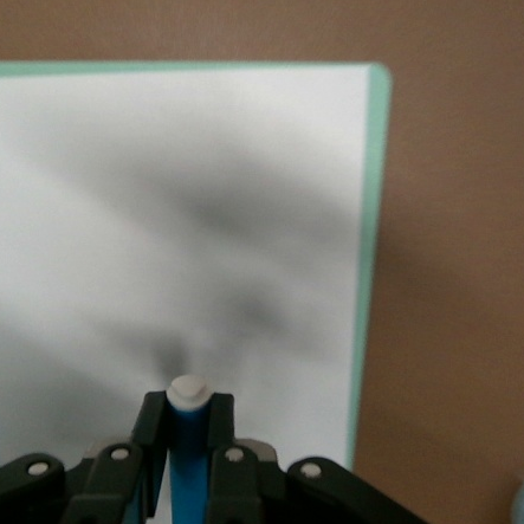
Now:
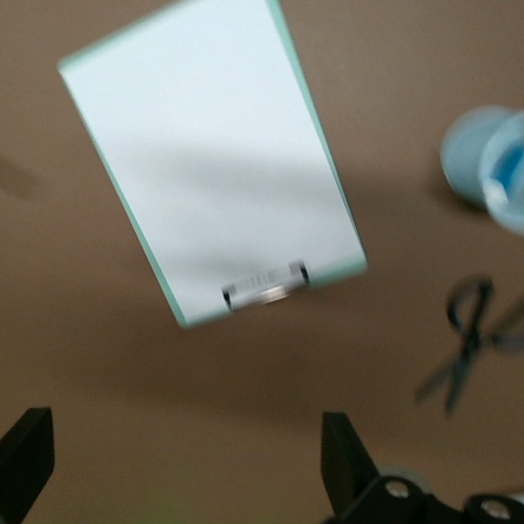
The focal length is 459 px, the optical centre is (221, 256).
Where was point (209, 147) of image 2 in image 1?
[162, 328]
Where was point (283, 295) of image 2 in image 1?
out of view
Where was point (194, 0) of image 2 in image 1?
[243, 63]
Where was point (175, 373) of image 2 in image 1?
out of view
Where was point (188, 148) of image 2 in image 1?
[122, 314]
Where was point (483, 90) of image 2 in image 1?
out of view
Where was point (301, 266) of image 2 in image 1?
out of view
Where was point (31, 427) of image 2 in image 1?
on the gripper
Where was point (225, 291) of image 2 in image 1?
out of view
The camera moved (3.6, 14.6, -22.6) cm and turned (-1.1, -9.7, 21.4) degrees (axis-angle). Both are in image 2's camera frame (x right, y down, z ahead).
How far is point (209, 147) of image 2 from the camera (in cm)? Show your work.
Match in image 1: (162, 328)
Lens distortion: small
Corrected for the turn = (162, 328) rotated by (1.1, 9.7, -21.4) degrees = (267, 321)
Disparity in y = 321 - 147 = 174 px
Pixels from centre = 321 - 256 = 65 px
Depth = (focal length * move down - pixels from centre * move ahead) / disparity = (459 * 14.6 - 65 * (-22.6)) / 174 = (6701.4 - (-1469)) / 174 = 8170.4 / 174 = 47.0 cm
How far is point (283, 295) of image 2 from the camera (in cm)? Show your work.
Match in image 1: out of view, so can't triangulate
Depth ~ 50.8 cm
